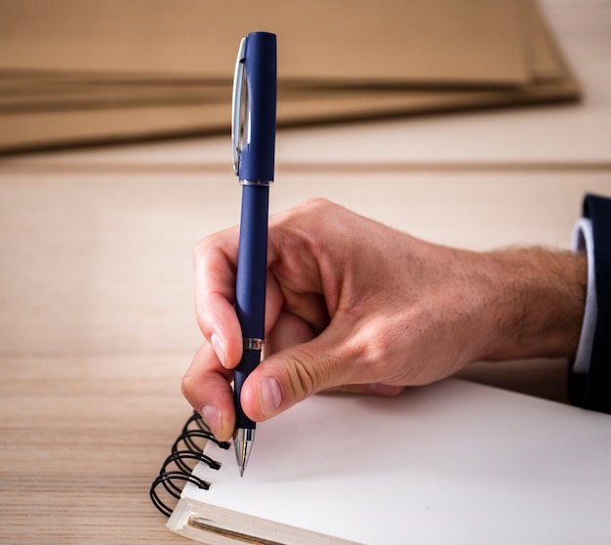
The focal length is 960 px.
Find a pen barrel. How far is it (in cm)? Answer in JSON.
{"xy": [251, 284], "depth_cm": 32.6}
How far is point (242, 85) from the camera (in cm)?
33.0
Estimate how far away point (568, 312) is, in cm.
38.8
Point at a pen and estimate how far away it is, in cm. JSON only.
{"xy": [255, 208], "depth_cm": 32.5}
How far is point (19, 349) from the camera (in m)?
0.402
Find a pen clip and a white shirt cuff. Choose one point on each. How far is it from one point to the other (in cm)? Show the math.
Pen clip: at (238, 107), depth ≈ 33.1 cm
White shirt cuff: at (590, 296), depth ≈ 37.9 cm
Gap across the image ≈ 15.1 cm
Depth gap = 37.9 − 33.1 = 4.8 cm
Straight-line distance = √(gap across the image² + depth gap²) = √(15.1² + 4.8²) = 15.8 cm
